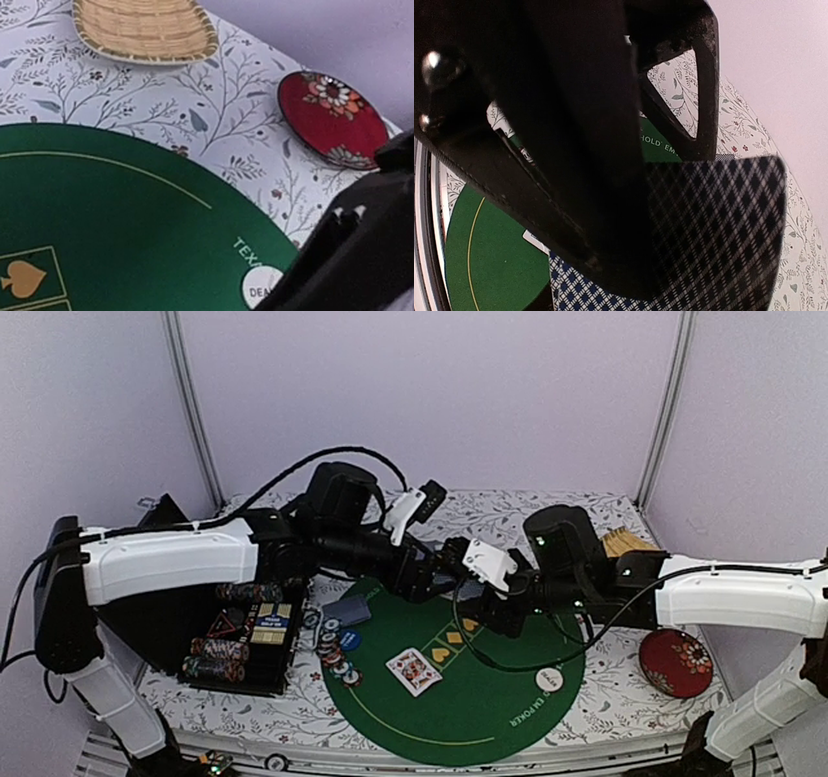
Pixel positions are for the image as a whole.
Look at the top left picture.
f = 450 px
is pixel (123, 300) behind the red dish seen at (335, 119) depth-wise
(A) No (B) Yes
(A) No
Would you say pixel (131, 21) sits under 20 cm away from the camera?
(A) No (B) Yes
(A) No
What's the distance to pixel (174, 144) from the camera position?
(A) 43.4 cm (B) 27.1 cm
(A) 43.4 cm
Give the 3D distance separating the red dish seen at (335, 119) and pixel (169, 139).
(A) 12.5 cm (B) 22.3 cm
(B) 22.3 cm
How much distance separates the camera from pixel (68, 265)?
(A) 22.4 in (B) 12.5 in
(B) 12.5 in
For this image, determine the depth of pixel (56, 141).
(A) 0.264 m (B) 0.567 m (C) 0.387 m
(C) 0.387 m
